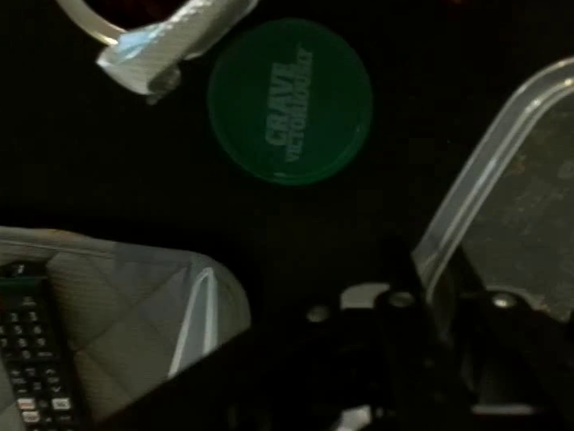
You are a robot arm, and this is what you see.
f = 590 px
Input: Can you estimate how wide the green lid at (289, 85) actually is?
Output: 3.4 inches
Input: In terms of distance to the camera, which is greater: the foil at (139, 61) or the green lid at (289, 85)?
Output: the green lid
